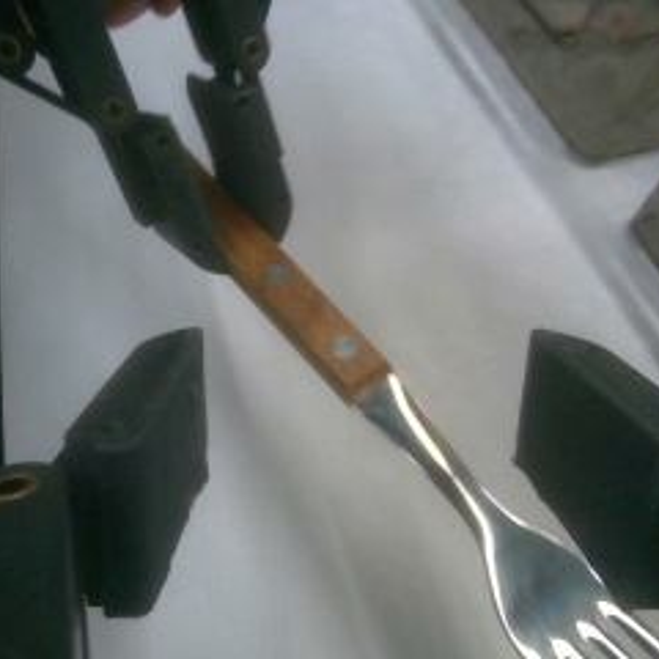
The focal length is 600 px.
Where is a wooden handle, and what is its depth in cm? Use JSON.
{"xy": [325, 336], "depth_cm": 13.9}
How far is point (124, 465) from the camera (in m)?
0.067
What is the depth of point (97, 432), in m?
0.069
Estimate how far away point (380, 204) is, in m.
0.240
